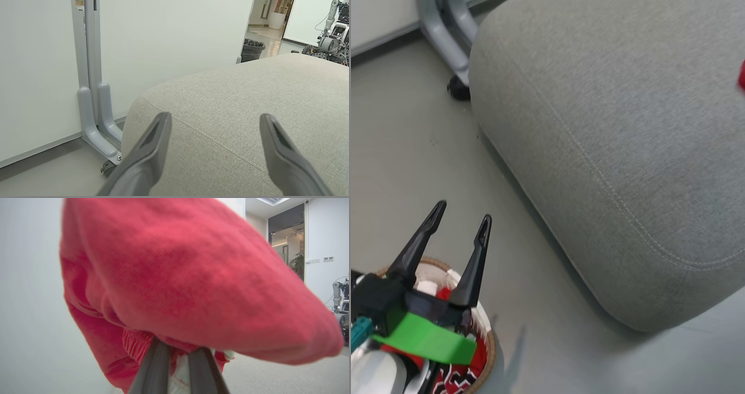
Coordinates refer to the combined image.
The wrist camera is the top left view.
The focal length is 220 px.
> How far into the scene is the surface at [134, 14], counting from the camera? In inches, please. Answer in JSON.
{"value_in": 30.5}
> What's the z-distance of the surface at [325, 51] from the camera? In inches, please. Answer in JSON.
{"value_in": 90.7}
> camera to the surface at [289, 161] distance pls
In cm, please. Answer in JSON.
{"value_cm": 7.1}
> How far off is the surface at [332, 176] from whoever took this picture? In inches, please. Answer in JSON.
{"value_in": 11.5}
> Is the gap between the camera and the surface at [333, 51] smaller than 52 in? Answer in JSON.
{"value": false}
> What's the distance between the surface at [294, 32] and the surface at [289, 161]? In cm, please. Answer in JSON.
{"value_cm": 450.7}
